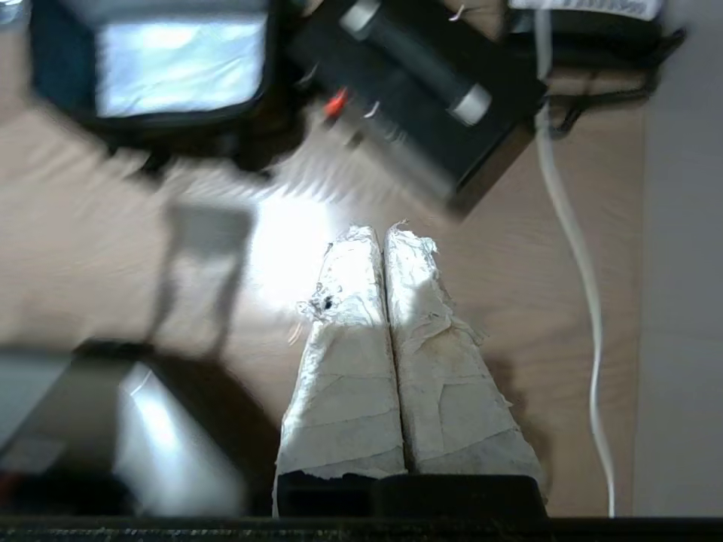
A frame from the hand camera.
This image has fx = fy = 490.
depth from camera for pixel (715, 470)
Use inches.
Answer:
21.0 inches
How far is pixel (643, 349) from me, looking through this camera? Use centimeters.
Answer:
68.7 centimeters
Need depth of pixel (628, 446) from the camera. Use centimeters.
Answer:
68.9 centimeters
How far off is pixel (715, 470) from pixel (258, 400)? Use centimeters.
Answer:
55.0 centimeters
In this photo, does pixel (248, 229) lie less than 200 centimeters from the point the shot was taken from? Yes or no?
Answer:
yes
